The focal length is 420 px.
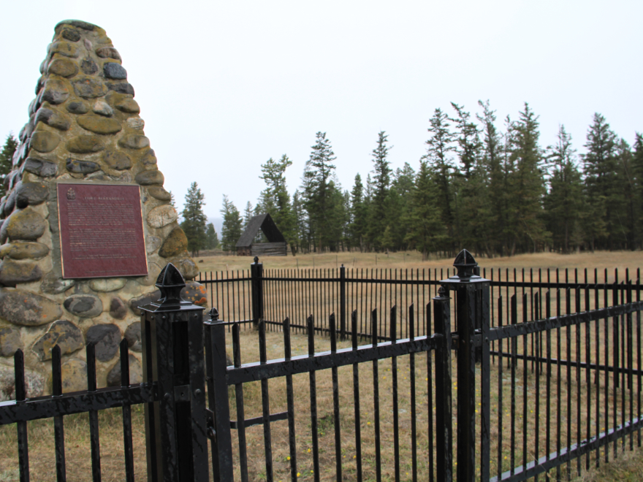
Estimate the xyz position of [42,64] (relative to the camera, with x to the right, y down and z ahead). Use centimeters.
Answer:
(-352, -223, 522)

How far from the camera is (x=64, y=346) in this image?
4.49m

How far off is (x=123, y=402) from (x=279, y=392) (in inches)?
170

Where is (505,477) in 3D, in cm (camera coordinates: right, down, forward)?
(116, 149, 270)

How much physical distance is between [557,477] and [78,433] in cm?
434

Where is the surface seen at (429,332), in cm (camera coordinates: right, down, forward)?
(57, 49, 228)

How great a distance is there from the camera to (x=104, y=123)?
5.07 metres

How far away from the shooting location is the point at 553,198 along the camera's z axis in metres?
47.1

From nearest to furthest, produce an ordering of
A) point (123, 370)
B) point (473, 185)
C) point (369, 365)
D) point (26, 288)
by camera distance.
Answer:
1. point (123, 370)
2. point (26, 288)
3. point (369, 365)
4. point (473, 185)

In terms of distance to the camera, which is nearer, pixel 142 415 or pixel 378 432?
pixel 378 432

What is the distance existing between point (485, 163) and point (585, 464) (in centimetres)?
4350

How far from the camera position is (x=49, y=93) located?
189 inches

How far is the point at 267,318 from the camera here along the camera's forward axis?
1258 cm

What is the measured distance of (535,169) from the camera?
40.1 m

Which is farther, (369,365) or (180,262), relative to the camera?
(369,365)

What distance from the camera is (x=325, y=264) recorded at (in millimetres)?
35126

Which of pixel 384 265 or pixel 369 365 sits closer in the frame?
pixel 369 365

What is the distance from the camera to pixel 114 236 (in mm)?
4890

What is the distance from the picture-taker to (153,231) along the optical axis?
5.26 metres

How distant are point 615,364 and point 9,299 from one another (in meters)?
5.77

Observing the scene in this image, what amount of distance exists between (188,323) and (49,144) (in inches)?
173

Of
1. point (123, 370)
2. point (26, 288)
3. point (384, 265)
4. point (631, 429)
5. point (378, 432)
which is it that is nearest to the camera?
point (123, 370)

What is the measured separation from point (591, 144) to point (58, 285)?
188 ft
